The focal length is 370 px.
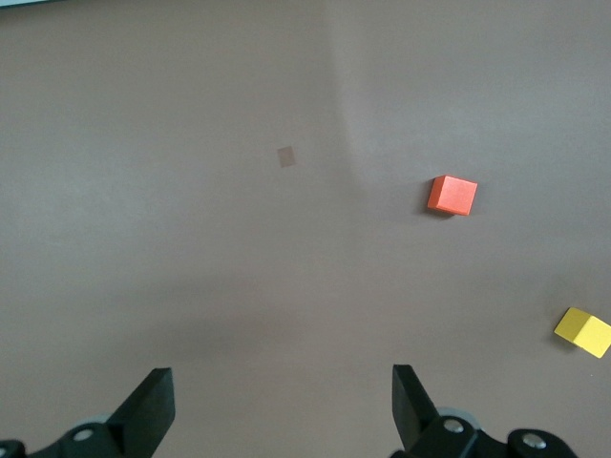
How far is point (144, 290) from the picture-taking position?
23.65 inches

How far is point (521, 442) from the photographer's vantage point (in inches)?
3.76

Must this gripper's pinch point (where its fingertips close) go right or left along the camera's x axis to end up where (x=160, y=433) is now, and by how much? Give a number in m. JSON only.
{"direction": "left", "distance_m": 0.044}

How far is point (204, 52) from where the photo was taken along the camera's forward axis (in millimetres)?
570

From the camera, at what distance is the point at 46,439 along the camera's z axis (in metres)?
0.62

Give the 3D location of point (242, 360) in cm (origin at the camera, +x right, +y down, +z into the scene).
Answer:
(-10.8, 20.9, 60.7)

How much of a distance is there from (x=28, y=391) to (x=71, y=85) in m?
0.51

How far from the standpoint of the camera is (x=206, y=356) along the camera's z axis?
60.8 centimetres

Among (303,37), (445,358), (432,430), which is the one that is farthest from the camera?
(445,358)

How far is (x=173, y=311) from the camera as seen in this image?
1.977 ft

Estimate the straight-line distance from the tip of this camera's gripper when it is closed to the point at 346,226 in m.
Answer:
0.44

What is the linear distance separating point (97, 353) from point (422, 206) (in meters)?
0.58

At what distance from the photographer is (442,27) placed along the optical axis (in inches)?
22.14

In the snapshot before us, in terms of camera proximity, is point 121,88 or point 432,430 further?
point 121,88

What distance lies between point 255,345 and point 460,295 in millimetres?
343

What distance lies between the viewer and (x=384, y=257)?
23.27 inches

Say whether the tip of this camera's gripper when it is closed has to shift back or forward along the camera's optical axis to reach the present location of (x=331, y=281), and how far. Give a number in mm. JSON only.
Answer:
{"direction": "forward", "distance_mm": 431}

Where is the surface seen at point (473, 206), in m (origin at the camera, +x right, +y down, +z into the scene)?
(0.260, -0.042, 0.583)

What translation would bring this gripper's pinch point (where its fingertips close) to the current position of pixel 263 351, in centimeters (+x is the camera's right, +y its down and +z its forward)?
(-6.3, 13.2, 44.1)

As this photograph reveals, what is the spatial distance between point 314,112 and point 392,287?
0.30m

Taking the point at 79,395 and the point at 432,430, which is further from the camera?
the point at 79,395

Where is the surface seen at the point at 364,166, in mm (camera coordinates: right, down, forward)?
(87, -105, 580)

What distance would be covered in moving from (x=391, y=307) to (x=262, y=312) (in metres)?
0.21

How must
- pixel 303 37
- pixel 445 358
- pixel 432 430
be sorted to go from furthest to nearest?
pixel 445 358, pixel 303 37, pixel 432 430

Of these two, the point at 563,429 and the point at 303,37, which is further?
the point at 563,429

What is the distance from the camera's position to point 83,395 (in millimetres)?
616

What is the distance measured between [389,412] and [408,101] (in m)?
0.50
